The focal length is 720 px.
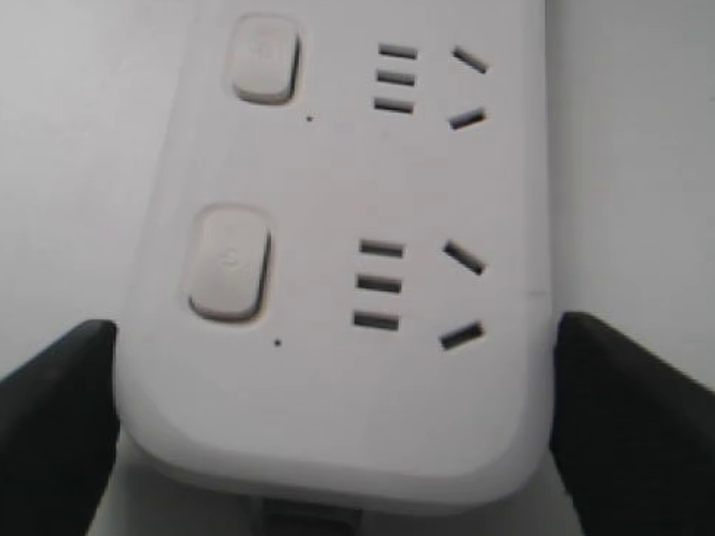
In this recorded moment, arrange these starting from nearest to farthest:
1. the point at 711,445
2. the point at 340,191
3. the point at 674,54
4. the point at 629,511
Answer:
the point at 711,445 → the point at 629,511 → the point at 340,191 → the point at 674,54

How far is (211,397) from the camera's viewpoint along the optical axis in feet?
0.35

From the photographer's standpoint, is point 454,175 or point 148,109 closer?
point 454,175

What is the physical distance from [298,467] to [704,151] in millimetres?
126

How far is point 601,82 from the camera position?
0.583 ft

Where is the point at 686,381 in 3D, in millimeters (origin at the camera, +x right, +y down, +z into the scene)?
(42, 14, 97)

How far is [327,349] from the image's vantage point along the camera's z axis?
0.11 meters

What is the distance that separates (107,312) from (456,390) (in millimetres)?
71

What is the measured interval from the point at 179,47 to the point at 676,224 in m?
0.12

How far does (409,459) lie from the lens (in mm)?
109

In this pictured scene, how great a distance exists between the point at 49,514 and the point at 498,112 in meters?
0.10

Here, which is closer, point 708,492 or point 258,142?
point 708,492

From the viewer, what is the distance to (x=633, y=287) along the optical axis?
16.0 centimetres

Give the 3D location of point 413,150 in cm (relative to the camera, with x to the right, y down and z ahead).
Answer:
(1.0, -2.1, 12.8)

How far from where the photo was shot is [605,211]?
16.5 cm

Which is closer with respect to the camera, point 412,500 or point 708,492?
point 708,492

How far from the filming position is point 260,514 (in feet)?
0.41

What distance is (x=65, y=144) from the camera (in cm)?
15.3

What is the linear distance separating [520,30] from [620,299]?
0.06m

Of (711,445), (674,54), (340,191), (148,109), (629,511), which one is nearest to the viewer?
(711,445)

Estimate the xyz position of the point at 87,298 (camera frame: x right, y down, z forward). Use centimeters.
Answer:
(-5.4, 0.6, 14.3)

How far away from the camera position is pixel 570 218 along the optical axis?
6.44 inches

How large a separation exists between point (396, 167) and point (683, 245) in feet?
0.25
